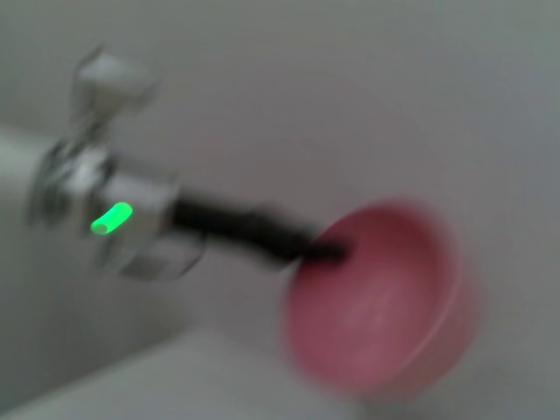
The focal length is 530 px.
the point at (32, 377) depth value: 51.0 in
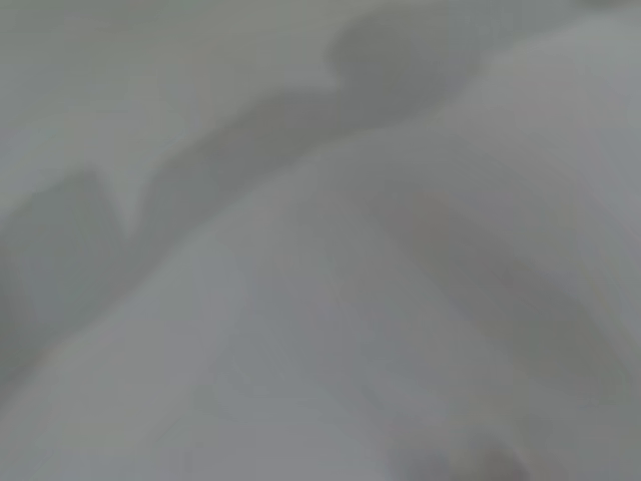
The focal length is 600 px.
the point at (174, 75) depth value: 17.7 in
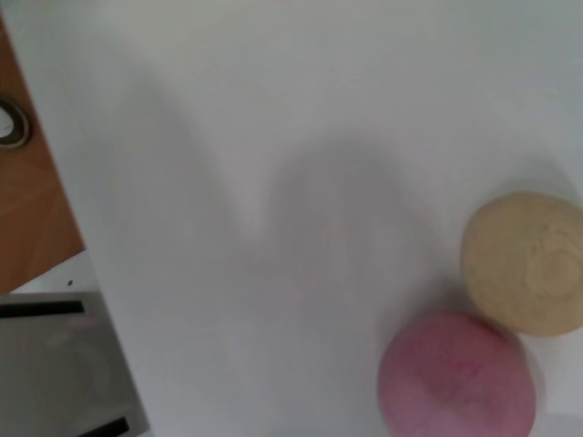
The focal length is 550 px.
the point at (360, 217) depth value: 11.5 in
